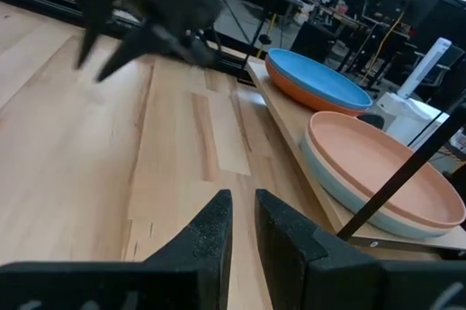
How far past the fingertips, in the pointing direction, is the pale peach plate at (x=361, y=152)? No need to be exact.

0.26 metres.

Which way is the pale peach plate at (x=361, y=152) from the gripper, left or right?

Right.

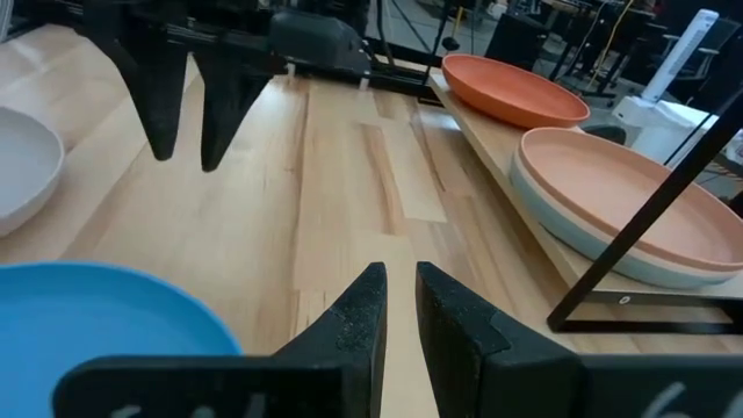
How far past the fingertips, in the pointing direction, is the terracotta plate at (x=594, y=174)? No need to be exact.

0.26 metres.

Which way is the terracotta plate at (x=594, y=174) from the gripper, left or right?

Right.

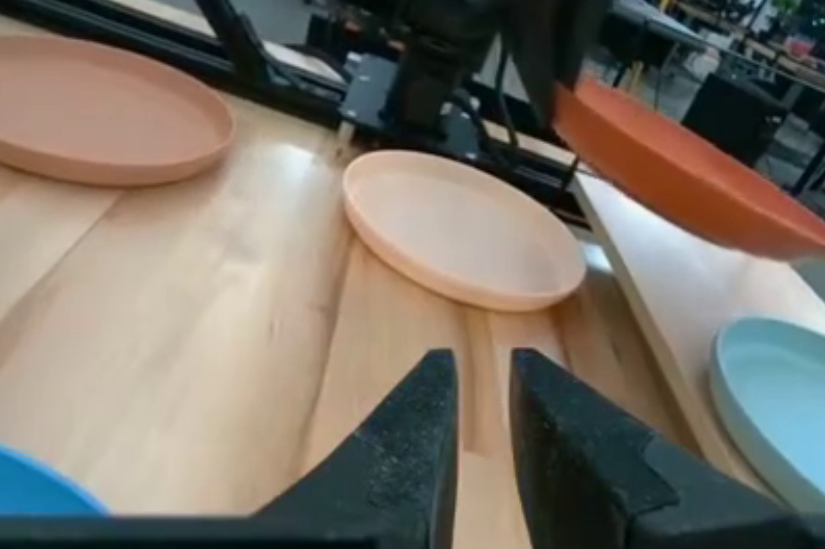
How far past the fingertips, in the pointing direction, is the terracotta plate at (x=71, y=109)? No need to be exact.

0.36 metres.

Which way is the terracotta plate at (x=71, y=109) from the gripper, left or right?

Left.

